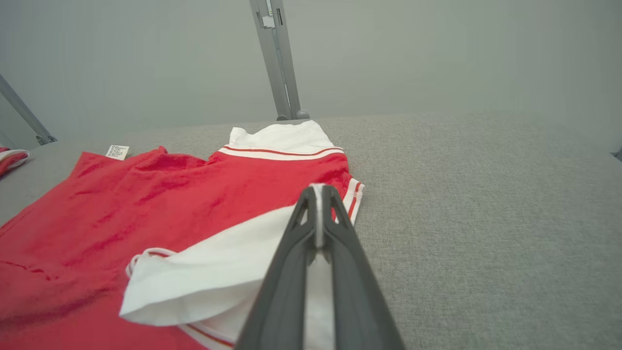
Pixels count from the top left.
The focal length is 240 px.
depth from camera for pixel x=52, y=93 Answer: roughly 722 mm
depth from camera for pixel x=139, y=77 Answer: roughly 639 mm
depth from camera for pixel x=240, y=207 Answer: roughly 230 mm
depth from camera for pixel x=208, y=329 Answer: roughly 146 mm
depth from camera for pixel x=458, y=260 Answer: roughly 178 mm
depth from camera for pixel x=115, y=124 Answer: roughly 761 mm
